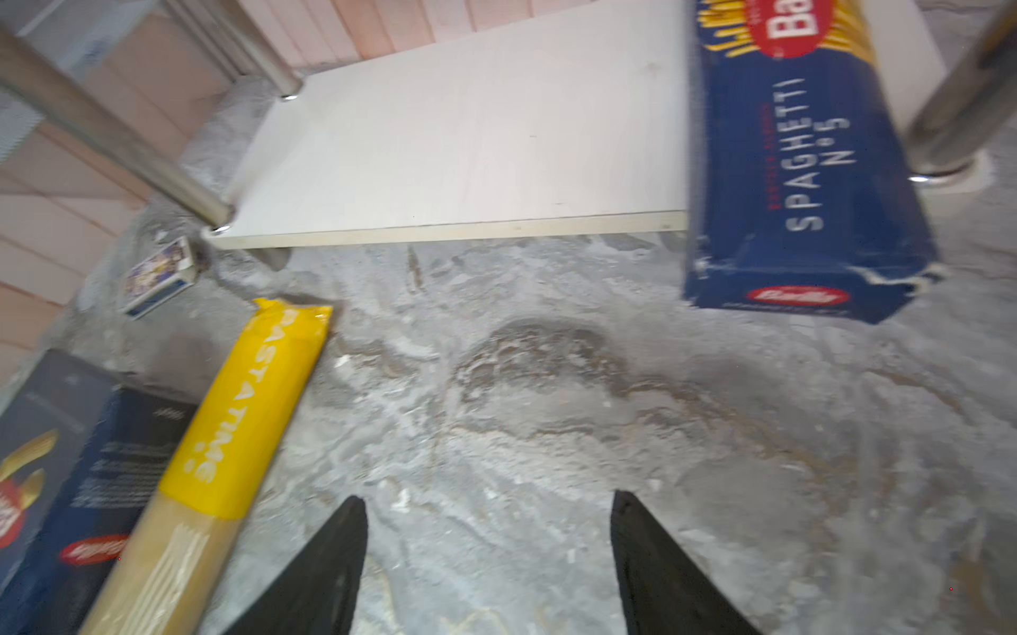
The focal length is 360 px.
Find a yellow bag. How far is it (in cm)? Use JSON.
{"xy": [160, 583], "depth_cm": 22.7}
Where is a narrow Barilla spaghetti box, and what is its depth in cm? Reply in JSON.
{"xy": [810, 234], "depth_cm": 12.3}
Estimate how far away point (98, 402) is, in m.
0.250
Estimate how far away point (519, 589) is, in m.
0.194
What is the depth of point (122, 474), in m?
0.250
